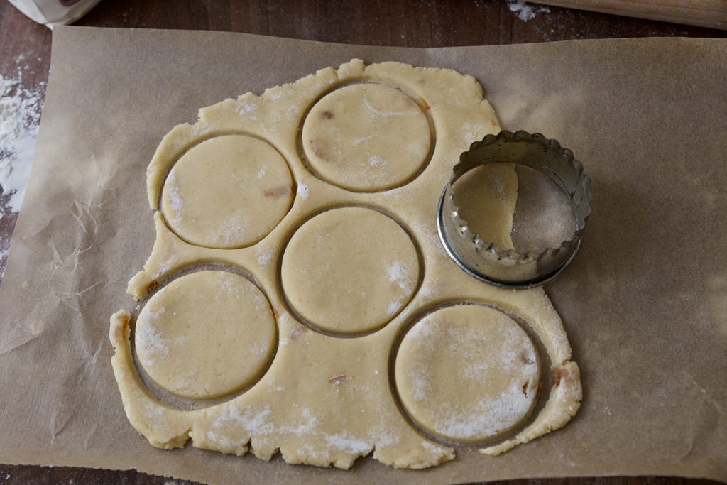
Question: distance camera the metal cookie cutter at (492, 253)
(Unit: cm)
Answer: 41.7 centimeters

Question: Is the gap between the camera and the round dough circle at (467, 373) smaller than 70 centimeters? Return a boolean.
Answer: true

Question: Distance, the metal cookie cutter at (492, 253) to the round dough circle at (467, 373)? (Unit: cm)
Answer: 6.1 centimeters

